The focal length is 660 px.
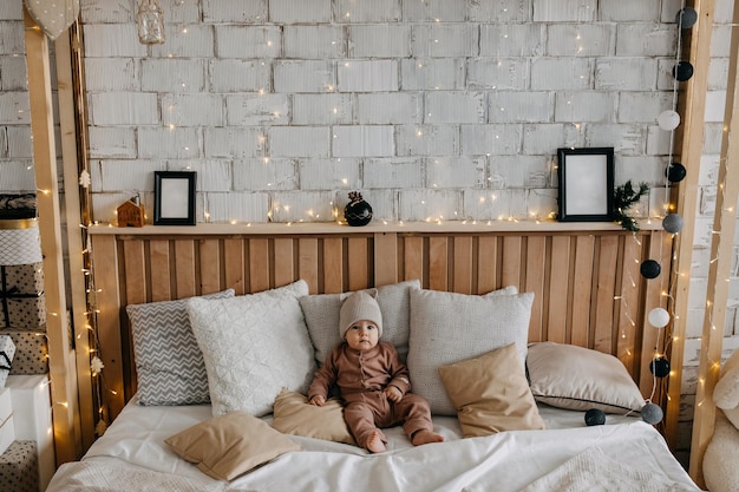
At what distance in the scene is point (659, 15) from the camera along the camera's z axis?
8.75 feet

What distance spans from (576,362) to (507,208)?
697mm

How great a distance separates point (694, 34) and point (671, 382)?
143 centimetres

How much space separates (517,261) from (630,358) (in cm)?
67

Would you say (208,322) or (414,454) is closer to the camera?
(414,454)

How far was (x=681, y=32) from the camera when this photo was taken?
8.78ft

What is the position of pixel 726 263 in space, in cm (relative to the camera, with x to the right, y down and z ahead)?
(131, 7, 243)

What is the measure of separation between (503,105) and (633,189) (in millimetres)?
656

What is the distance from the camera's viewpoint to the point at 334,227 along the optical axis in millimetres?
2715

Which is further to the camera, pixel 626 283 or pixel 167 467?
pixel 626 283

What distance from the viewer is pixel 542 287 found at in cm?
281

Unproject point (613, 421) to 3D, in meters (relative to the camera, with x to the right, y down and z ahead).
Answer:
(0.89, 0.64, 2.41)

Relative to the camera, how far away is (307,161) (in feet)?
9.01

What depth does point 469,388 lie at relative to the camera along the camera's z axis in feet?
7.84

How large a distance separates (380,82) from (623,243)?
4.02 feet

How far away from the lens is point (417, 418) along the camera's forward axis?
2.37 meters

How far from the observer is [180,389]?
2.57 meters

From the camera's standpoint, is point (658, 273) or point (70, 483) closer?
point (70, 483)

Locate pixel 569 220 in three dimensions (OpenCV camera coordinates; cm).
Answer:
(83, -11, 275)

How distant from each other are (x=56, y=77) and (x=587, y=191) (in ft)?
7.26

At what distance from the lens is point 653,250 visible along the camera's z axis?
2.78 metres
